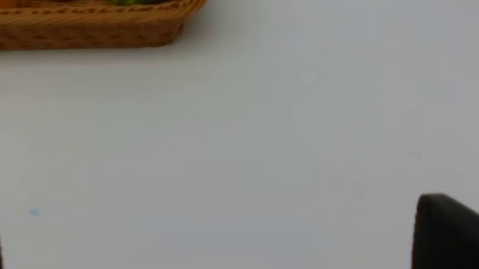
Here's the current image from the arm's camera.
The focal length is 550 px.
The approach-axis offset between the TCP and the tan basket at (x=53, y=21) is 369 mm.
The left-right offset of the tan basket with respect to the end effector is 110 mm to the left.
